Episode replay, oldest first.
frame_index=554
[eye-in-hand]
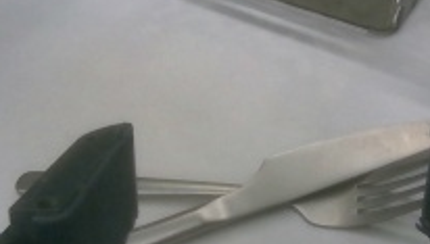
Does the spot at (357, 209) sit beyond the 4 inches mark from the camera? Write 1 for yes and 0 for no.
1
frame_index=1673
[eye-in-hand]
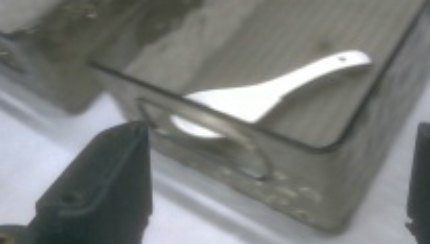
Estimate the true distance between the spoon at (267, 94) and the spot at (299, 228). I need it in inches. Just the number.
3.5
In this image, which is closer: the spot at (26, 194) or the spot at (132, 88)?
spot at (132, 88)
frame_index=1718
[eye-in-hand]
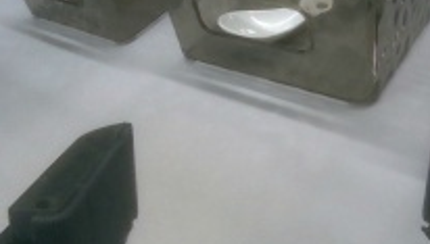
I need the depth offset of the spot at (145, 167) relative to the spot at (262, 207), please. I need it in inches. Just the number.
1.6
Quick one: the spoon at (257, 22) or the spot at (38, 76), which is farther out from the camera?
spot at (38, 76)
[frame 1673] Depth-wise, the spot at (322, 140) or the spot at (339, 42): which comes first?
spot at (322, 140)
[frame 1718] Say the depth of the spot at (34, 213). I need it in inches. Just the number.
2.6
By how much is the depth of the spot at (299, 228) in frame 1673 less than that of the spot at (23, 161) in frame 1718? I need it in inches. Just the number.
2.3
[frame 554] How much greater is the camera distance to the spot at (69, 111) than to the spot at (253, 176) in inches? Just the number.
2.0
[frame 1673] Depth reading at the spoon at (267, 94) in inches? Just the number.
11.2
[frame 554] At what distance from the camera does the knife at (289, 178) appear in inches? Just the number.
7.7
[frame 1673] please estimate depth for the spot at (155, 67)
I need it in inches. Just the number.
11.8
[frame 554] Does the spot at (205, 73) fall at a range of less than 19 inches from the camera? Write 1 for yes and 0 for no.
1
